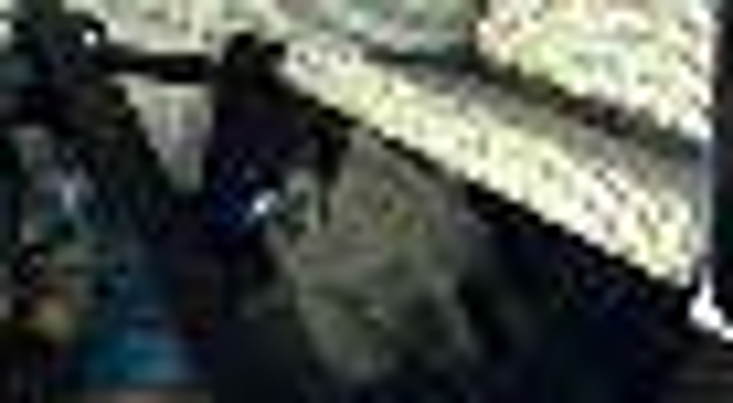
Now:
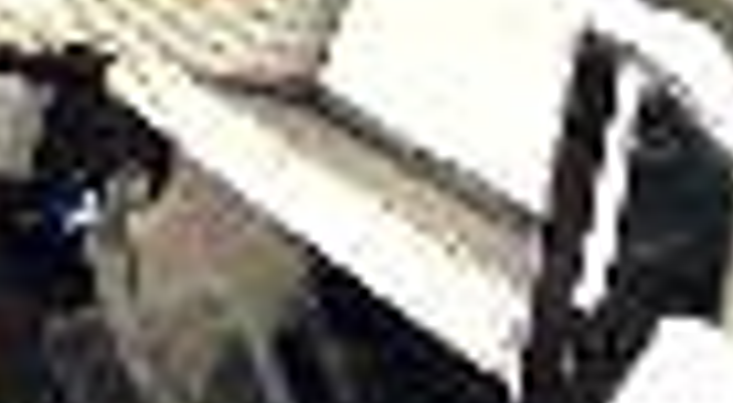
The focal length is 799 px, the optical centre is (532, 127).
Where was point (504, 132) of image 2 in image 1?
[656, 68]
